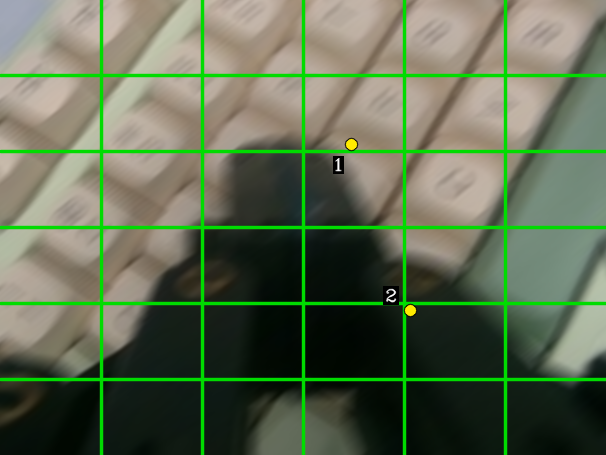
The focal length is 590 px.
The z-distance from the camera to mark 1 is 117 millimetres.
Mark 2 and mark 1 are 51 millimetres apart.
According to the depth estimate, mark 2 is 74 millimetres from the camera.
